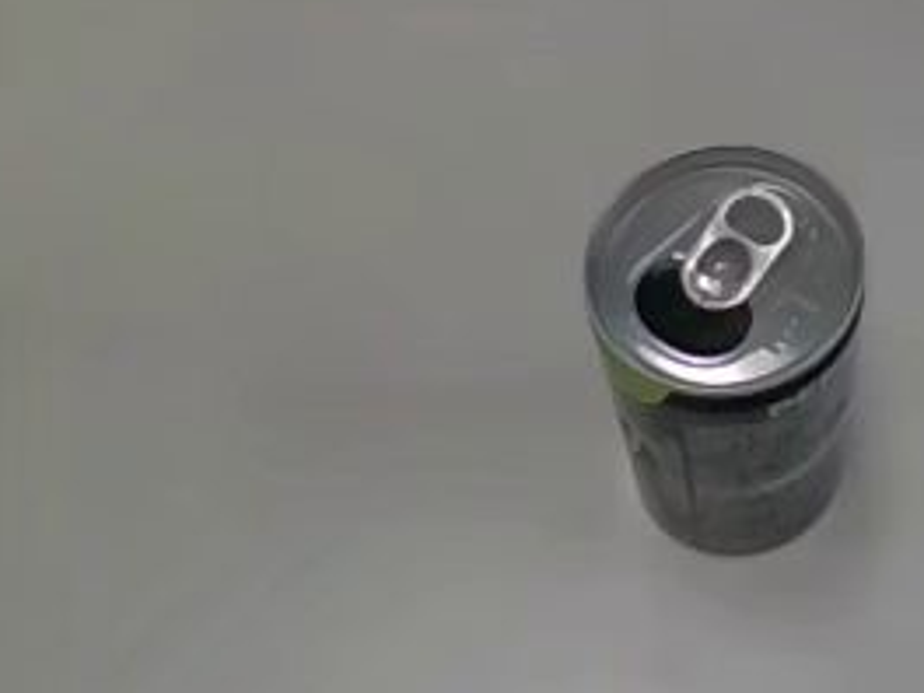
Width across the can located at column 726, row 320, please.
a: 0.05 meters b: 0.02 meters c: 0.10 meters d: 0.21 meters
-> a
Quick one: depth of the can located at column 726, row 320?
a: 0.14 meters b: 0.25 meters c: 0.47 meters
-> b
